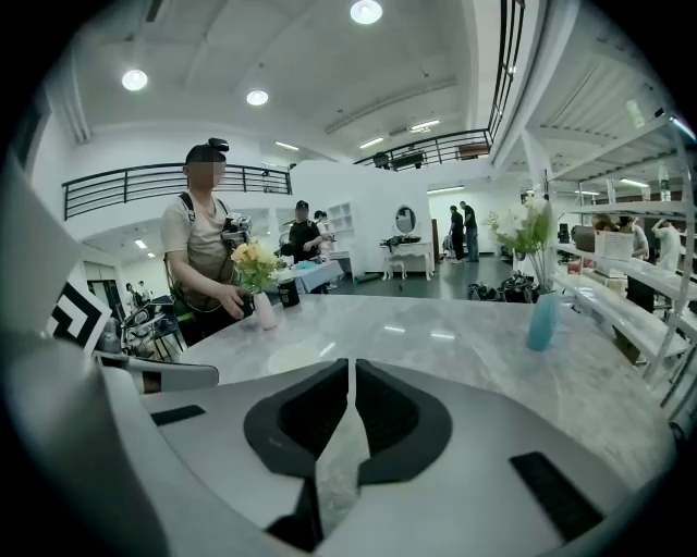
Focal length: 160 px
distance camera to the spot at (258,269): 504 mm
distance camera to the spot at (334,215): 4073 mm
distance camera to the spot at (428,319): 442 mm
distance camera to the spot at (259,273): 503 mm
distance camera to the spot at (426,333): 379 mm
distance camera to the spot at (321,139): 6016 mm
depth of the spot at (362,211): 3799 mm
Euclidean the spot at (428,319)–the spot at (258,269): 555 mm
